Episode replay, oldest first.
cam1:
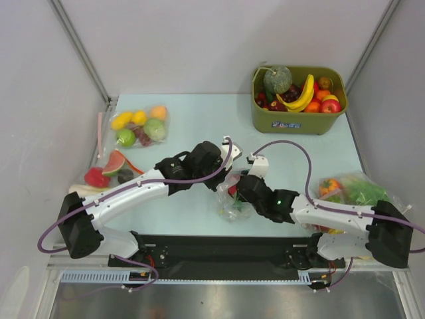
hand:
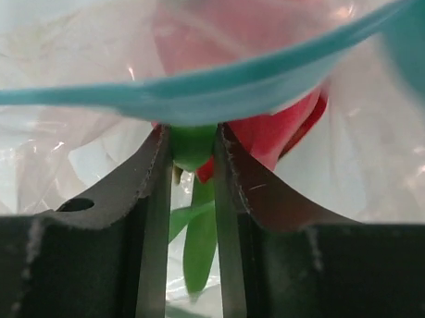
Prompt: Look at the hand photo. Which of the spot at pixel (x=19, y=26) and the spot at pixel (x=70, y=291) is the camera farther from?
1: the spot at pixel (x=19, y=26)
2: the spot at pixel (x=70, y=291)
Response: 1

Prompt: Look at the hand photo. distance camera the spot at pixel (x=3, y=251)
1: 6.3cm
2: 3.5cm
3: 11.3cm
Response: 2

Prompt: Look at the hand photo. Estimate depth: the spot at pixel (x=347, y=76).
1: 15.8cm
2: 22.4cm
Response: 2

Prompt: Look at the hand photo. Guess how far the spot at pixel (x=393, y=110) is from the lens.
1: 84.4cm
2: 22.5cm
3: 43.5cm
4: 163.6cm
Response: 2

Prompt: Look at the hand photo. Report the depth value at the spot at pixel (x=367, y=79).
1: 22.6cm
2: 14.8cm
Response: 1

